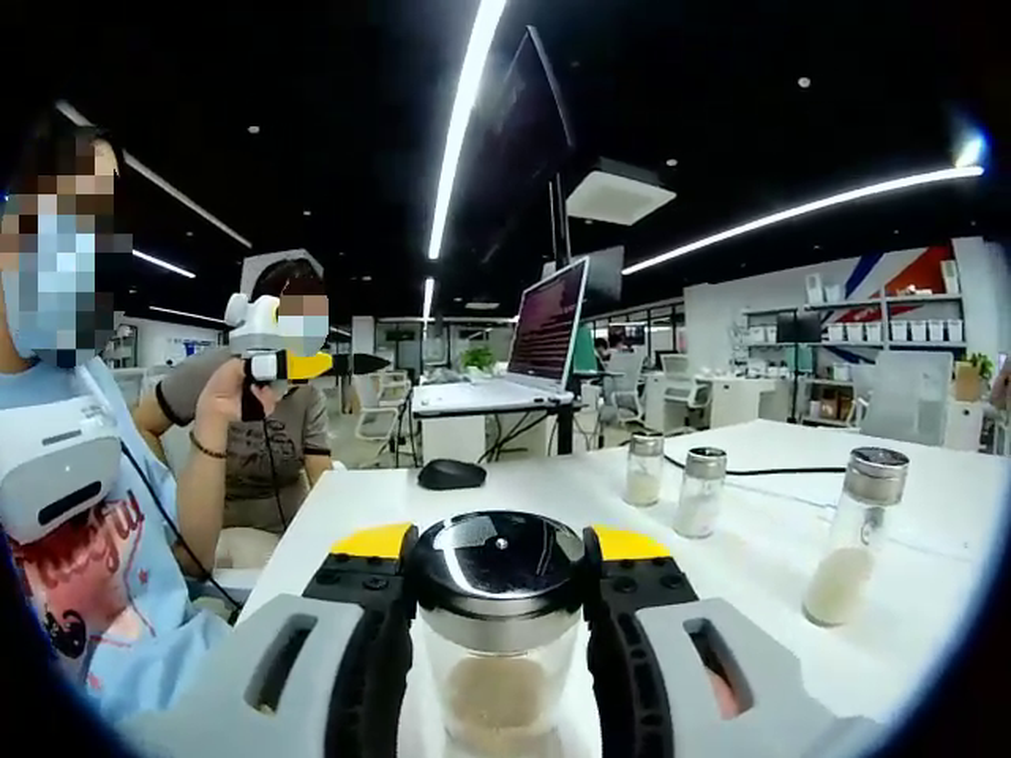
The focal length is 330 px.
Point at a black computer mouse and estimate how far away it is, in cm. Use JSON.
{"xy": [439, 474], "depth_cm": 45.6}
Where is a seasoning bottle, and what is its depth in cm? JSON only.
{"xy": [703, 477], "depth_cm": 27.1}
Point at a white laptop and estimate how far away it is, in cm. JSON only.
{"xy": [542, 348], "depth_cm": 66.1}
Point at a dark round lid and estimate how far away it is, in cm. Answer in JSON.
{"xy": [493, 564], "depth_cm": 8.4}
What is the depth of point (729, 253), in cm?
391.7
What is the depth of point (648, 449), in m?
0.366
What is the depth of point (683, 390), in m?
3.294
